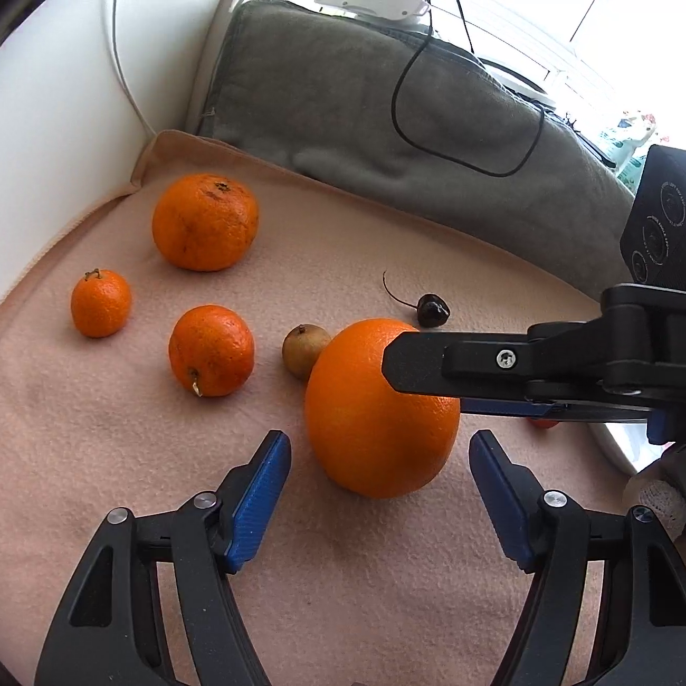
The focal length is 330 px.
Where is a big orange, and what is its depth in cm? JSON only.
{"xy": [382, 441], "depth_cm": 10.3}
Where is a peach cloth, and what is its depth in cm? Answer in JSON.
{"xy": [355, 589], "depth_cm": 10.3}
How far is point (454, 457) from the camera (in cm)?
16.6
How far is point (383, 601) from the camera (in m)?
0.10
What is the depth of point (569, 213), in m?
0.31
